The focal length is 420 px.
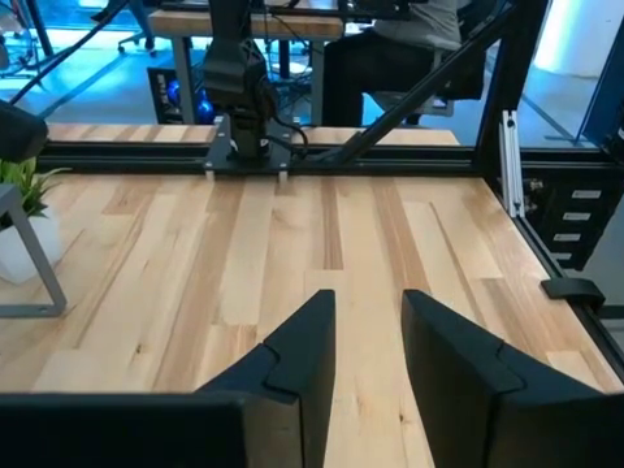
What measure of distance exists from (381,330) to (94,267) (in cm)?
31.6

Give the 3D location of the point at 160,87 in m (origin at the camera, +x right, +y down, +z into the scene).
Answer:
(-0.838, -0.811, 2.378)

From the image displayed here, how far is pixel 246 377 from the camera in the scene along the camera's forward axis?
63 millimetres

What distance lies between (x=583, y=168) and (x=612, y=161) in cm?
6.7

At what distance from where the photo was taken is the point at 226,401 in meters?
0.035

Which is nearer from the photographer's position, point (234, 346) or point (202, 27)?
point (234, 346)

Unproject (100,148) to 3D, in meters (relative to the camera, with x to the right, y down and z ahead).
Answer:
(-0.329, -0.133, 0.672)

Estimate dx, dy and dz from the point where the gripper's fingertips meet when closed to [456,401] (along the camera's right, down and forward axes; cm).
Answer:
(0.9, 0.8, -3.8)

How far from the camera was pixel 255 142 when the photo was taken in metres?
0.609

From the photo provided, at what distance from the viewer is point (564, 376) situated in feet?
0.200

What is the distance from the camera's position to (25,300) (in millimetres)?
425

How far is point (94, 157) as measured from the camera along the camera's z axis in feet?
2.135

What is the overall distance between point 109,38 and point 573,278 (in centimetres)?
510.1

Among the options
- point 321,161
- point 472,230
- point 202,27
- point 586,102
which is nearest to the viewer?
point 472,230

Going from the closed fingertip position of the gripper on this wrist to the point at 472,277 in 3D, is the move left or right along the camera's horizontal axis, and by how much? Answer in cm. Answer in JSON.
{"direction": "right", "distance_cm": 16.2}

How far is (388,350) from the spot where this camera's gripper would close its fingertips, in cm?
28.6

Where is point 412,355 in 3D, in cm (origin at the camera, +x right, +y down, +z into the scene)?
(2.3, 2.8, 9.4)

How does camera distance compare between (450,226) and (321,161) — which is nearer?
(450,226)

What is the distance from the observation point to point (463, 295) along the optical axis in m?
0.434

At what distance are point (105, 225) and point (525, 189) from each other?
61.1 cm

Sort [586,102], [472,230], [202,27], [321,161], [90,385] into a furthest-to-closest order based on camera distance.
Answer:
[586,102] → [202,27] → [321,161] → [472,230] → [90,385]

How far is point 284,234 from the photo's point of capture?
519 millimetres

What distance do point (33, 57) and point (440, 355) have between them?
4804 millimetres

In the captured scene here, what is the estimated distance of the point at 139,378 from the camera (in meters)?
0.354

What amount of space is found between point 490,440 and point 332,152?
0.610 metres

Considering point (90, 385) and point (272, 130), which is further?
point (272, 130)

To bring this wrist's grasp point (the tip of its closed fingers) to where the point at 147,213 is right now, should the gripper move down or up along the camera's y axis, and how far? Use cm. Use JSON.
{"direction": "up", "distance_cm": 4.6}
